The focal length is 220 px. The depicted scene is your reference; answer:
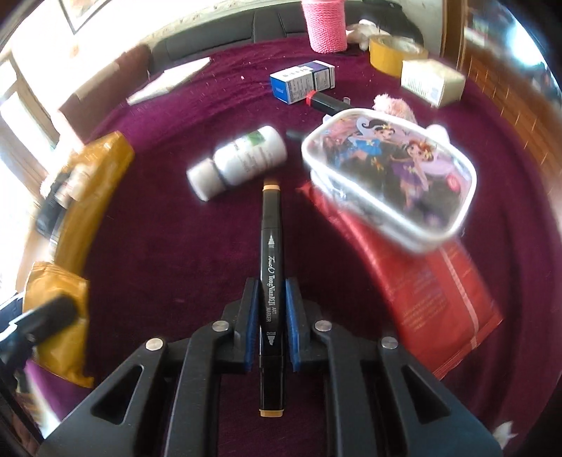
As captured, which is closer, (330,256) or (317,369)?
(317,369)

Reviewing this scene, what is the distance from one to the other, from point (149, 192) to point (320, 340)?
209 mm

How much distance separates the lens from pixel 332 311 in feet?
0.38

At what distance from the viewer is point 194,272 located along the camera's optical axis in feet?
0.47

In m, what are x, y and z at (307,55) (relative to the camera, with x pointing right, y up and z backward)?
(0.069, 0.335, -0.309)

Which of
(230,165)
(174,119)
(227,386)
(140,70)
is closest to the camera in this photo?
(227,386)

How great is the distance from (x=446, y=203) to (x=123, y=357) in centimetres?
23.3

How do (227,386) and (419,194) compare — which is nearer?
(419,194)

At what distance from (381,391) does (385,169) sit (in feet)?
0.31

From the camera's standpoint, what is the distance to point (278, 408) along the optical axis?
0.08m

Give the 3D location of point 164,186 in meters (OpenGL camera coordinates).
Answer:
(-0.108, 0.045, -0.197)

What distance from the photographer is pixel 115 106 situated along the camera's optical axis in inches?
38.50

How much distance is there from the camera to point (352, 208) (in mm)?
106

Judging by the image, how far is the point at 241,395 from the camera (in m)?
0.10

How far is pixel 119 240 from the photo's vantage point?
17.7 centimetres

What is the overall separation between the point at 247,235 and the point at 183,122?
8.41 inches

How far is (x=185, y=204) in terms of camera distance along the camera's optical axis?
17.8cm
